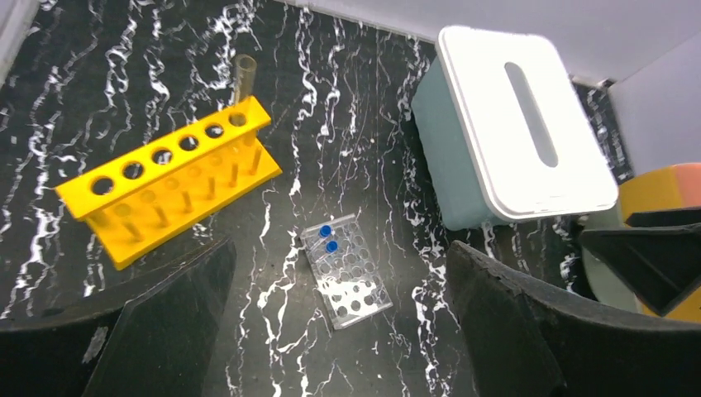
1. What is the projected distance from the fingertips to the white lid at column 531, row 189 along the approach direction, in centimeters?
21.0 centimeters.
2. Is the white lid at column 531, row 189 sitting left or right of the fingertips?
Right.
